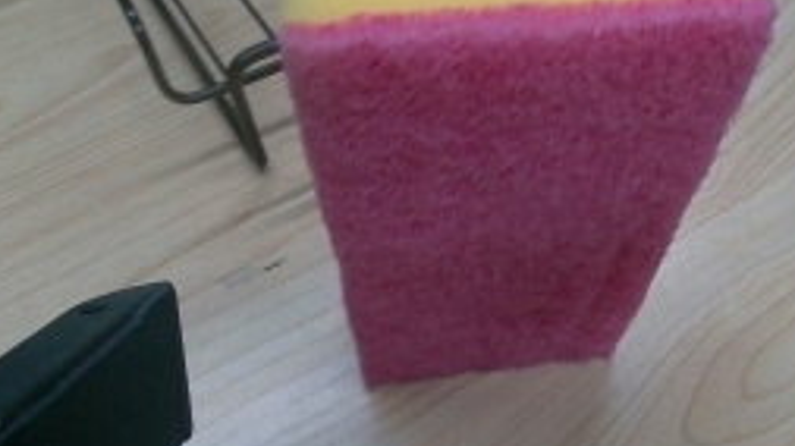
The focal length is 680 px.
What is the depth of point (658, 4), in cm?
9.1
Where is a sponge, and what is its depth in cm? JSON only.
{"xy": [516, 174], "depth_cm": 11.1}
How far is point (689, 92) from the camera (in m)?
0.101
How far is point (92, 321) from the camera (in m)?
0.079
